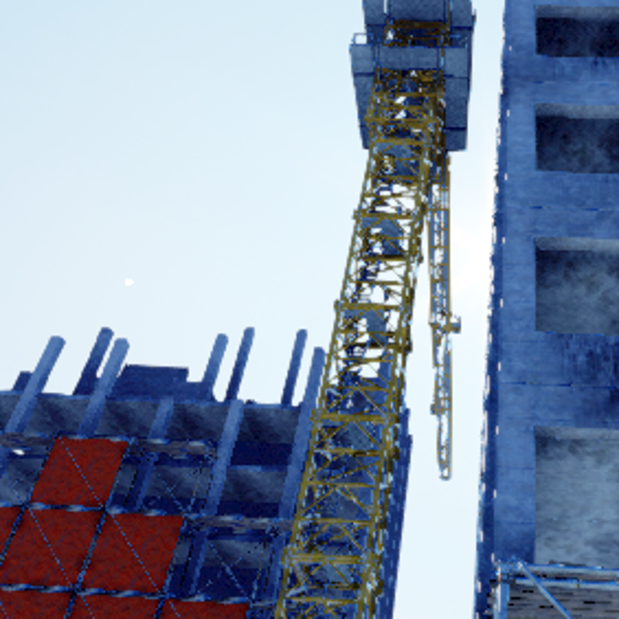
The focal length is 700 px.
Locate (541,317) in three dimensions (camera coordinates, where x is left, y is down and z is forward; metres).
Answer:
(-4.94, 0.17, 14.43)

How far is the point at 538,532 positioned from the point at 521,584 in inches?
336

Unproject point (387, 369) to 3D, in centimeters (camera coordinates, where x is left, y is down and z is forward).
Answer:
(-467, 363, 4068)

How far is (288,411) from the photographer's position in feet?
133

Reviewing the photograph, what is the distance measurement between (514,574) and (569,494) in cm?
732

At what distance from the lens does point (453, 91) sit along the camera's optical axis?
36.2m

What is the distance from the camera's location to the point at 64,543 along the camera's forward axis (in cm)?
3469

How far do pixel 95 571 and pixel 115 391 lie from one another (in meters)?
16.5

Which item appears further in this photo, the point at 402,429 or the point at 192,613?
the point at 402,429

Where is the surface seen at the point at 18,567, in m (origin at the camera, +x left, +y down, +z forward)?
(13.02, 12.10, 34.28)

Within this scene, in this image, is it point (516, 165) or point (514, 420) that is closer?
point (514, 420)

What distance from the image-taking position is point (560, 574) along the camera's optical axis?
17.4 feet

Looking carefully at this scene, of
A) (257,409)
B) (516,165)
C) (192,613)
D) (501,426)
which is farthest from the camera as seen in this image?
(257,409)

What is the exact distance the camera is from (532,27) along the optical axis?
16.8 metres

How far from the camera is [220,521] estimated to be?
34.7 metres

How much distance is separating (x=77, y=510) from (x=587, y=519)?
2883cm

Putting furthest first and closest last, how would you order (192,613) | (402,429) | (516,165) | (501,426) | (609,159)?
(402,429) > (192,613) > (609,159) > (516,165) > (501,426)

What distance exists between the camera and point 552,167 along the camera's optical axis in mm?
16396

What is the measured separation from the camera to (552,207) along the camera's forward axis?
41.6ft

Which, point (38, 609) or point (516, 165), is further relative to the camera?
point (38, 609)

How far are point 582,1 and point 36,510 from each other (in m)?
32.2

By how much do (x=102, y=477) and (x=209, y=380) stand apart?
11944 mm

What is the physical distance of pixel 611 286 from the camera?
526 inches
